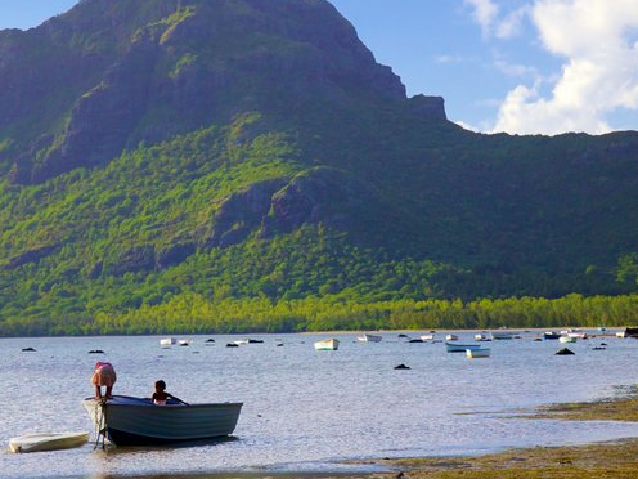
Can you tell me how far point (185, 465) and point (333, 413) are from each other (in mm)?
19033

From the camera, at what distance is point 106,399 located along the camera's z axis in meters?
37.6

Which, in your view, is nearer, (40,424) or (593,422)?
(593,422)

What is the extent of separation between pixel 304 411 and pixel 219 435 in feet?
41.5

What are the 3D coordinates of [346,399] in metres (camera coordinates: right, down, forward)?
(1.46, 8.42, 60.05)

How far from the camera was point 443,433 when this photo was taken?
38.2m

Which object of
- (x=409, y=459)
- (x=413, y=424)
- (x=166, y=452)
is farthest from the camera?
(x=413, y=424)

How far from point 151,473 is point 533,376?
168 feet

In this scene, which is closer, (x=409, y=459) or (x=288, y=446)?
(x=409, y=459)

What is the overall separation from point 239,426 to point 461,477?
20.6 m

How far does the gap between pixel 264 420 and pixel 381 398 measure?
43.9ft

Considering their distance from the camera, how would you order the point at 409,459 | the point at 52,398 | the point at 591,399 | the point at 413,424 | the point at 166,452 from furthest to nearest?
the point at 52,398 → the point at 591,399 → the point at 413,424 → the point at 166,452 → the point at 409,459

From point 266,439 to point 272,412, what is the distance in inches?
552

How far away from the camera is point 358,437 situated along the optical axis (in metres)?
38.2

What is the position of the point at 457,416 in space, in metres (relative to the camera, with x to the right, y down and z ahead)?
(5.53, 7.09, 45.47)

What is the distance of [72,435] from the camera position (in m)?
38.8

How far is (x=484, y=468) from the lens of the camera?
2695 cm

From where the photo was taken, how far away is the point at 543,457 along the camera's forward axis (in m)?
28.3

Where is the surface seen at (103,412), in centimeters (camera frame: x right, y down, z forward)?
(-699, 564, 3776)

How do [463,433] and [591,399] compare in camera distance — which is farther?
[591,399]

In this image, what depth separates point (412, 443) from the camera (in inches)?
1378

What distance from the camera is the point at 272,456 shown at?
33.0 m

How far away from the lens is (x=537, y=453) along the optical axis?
96.2 ft
